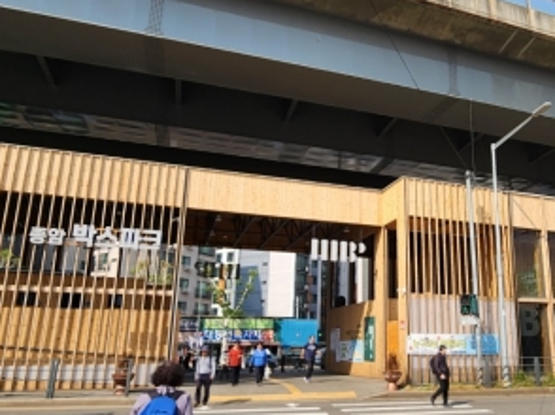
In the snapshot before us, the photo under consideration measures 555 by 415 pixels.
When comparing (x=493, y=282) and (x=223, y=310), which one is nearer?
(x=493, y=282)

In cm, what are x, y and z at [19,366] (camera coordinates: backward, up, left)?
(-1949, -536, 826)

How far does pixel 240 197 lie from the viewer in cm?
2244

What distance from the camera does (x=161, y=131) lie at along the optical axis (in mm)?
24933

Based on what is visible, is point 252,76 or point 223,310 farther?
point 223,310

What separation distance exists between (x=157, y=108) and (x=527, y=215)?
17023mm

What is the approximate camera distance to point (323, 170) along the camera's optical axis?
98.7 ft

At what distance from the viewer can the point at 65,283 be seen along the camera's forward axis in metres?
20.8

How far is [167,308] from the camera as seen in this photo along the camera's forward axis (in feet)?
68.8

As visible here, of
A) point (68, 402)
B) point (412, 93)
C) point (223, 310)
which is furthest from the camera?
point (223, 310)

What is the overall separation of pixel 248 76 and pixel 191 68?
6.36 feet

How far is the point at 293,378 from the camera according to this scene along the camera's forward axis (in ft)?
87.3

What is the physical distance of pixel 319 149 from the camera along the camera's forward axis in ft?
83.0

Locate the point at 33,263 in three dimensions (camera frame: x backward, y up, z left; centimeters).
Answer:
(-2085, -203, 835)

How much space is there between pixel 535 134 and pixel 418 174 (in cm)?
722

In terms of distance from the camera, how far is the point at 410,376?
1937cm

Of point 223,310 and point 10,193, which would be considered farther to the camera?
point 223,310

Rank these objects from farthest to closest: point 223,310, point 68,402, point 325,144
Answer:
point 223,310 > point 325,144 > point 68,402

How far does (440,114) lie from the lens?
2119 cm

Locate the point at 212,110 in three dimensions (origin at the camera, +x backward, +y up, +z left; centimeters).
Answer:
(-2417, 421, 256)

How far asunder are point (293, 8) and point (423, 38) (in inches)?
198

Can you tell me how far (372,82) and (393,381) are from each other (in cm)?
1093

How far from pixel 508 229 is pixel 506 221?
1.40 feet
